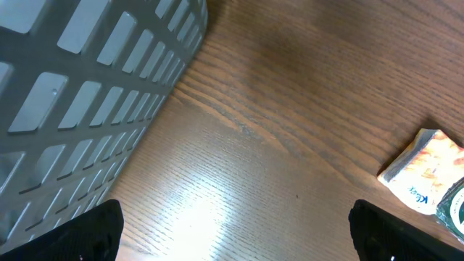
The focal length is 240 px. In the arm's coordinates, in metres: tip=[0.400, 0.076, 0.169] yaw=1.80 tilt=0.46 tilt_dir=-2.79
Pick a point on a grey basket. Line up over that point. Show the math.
Grey basket: pixel (97, 54)
Spot straight below the gripper: (241, 159)
Gap right in the image ≈ -0.068 m
Gap up in the image ≈ 0.071 m
Image right, in the arm's axes = (cos(yaw), sin(yaw)) = (cos(1.80), sin(1.80)) = (-0.227, 0.974)
Image up, in the arm's axes = (-sin(yaw), cos(yaw)) = (-0.974, -0.227)
Move = gap right × image right + gap up × image up = -0.068 × (-0.227, 0.974) + 0.071 × (-0.974, -0.227) = (-0.054, -0.082) m
New position = tip + move = (0.400, 0.076) + (-0.054, -0.082) = (0.346, -0.006) m
Distance to move = √((-0.054)² + (-0.082)²) = 0.098 m
Already lined up (within 0.02 m)? 0.098 ≥ 0.02, so no
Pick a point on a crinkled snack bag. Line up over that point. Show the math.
Crinkled snack bag: pixel (425, 170)
Spot straight below the gripper: (241, 159)
Gap right in the image ≈ 0.185 m
Gap up in the image ≈ -0.002 m
Image right, in the arm's axes = (cos(yaw), sin(yaw)) = (cos(1.80), sin(1.80)) = (-0.227, 0.974)
Image up, in the arm's axes = (-sin(yaw), cos(yaw)) = (-0.974, -0.227)
Move = gap right × image right + gap up × image up = 0.185 × (-0.227, 0.974) + (-0.002) × (-0.974, -0.227) = (-0.040, 0.181) m
New position = tip + move = (0.400, 0.076) + (-0.040, 0.181) = (0.360, 0.257) m
Distance to move = √((-0.040)² + 0.181²) = 0.185 m
Already lined up (within 0.02 m)? 0.185 ≥ 0.02, so no
